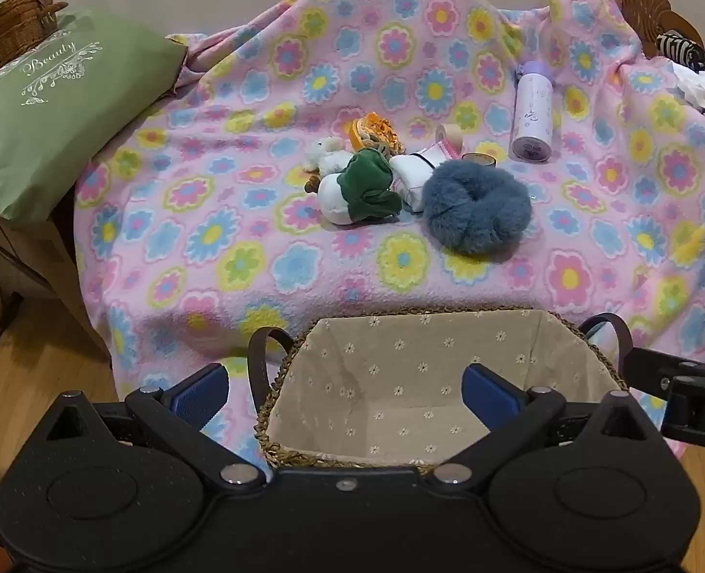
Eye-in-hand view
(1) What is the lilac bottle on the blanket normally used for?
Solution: It is normally used for holding drinks.
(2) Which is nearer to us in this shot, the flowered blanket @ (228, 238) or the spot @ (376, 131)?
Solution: The flowered blanket.
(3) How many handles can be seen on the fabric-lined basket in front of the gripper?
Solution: Two handles
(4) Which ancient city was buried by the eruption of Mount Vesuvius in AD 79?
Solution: The Roman city of Pompeii was buried by the eruption.
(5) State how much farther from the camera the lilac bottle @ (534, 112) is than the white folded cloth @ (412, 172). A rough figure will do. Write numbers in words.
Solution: Seventy-two millimetres.
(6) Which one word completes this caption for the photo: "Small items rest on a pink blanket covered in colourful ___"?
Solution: Flowers
